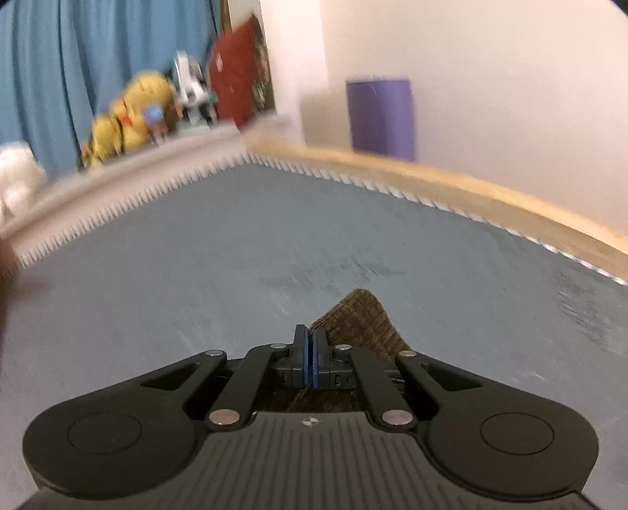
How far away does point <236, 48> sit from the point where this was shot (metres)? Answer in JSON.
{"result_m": 0.750}
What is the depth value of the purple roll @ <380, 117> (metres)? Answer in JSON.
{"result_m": 0.754}
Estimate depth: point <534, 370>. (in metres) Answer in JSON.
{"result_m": 0.222}
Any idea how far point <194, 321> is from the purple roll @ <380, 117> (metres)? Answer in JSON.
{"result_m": 0.725}
